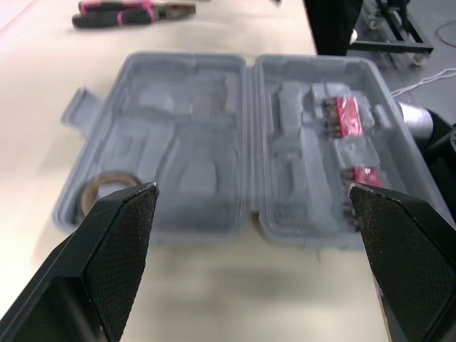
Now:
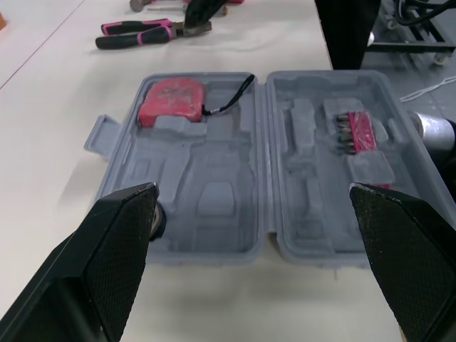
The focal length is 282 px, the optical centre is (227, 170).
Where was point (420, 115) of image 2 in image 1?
[402, 106]
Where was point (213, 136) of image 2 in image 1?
[198, 116]
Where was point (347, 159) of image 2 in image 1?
[333, 142]
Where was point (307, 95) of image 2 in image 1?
[294, 79]
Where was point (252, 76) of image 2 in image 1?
[240, 59]
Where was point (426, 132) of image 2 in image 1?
[406, 120]
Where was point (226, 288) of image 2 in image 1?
[208, 268]
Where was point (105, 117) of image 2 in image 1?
[85, 91]
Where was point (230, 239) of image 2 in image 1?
[213, 219]
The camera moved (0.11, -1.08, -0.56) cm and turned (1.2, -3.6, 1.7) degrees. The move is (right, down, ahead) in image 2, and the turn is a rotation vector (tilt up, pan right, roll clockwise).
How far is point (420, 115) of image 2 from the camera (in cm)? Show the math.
Match in image 1: (402, 106)
Lens distortion: small
Corrected for the turn = (402, 106) rotated by (-1.2, 3.6, -1.7) degrees = (425, 104)
Parallax in y = 104 − 115 = -11 px
Pixels from centre = 104 − 170 = -66 px
Depth = (focal length × move down − pixels from centre × move ahead) / parallax = (282 × (-1.08) − (-66) × (-0.56)) / (-11) = (-304.56 − 36.96) / (-11) = -341.52 / (-11) = 31.0 cm
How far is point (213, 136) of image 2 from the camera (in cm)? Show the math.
Match in image 1: (198, 116)
Lens distortion: small
Corrected for the turn = (198, 116) rotated by (-1.2, 3.6, -1.7) degrees = (214, 123)
Parallax in y = 123 − 136 = -13 px
Pixels from centre = 123 − 170 = -47 px
Depth = (focal length × move down − pixels from centre × move ahead) / parallax = (282 × (-1.08) − (-47) × (-0.56)) / (-13) = (-304.56 − 26.32) / (-13) = -330.88 / (-13) = 25.5 cm
